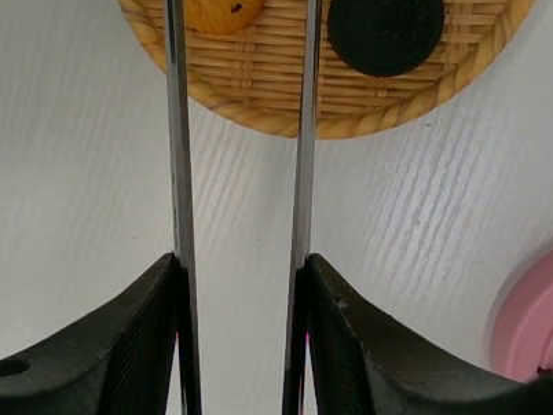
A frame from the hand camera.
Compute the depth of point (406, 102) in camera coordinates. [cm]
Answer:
It's roughly 22.0 centimetres from the lens.
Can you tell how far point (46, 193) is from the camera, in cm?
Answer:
The depth is 26.1 centimetres.
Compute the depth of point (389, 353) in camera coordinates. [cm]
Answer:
Roughly 8.4 centimetres from the viewpoint.
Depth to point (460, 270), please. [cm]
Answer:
It's 25.8 centimetres away.
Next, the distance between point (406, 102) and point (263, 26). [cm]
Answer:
That's roughly 6.8 centimetres.
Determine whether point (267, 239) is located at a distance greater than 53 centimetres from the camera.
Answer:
No.
